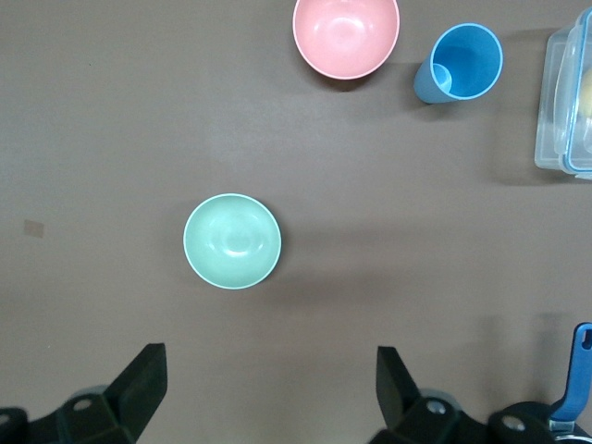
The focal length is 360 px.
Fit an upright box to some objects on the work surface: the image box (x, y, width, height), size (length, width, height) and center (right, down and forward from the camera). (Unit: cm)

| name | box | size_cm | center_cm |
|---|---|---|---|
| blue cup | [414, 23, 89, 81] | [8.2, 8.0, 10.4] | [19.5, -19.1, 45.3] |
| mint green bowl | [183, 193, 98, 97] | [13.5, 12.9, 4.0] | [-9.0, 2.7, 52.4] |

